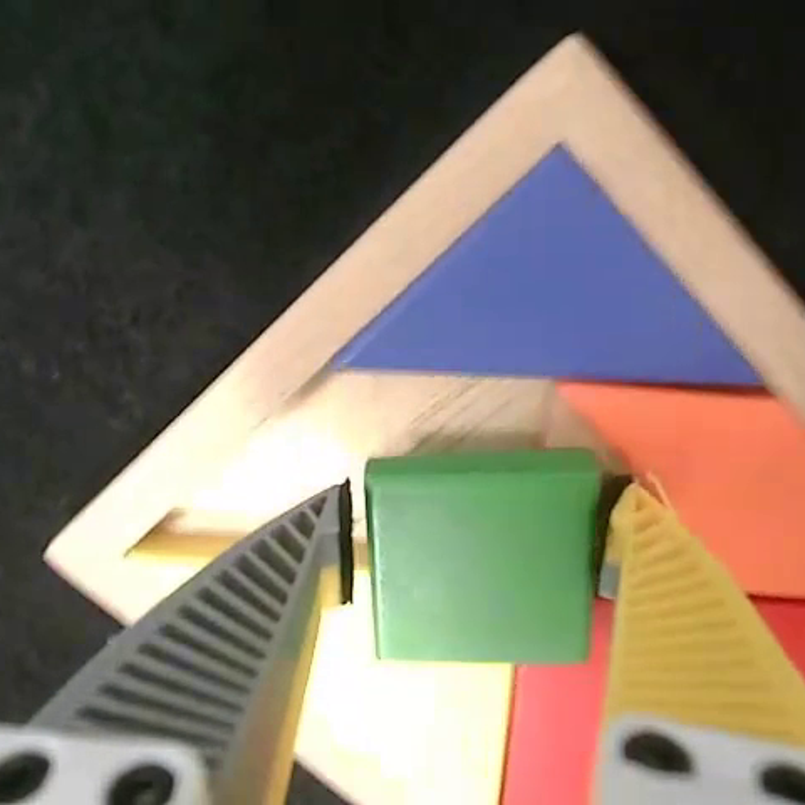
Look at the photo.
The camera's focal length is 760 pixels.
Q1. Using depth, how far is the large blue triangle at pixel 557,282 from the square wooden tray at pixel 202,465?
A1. Roughly 2.5 inches.

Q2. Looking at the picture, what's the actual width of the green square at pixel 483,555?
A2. Roughly 1.3 inches.

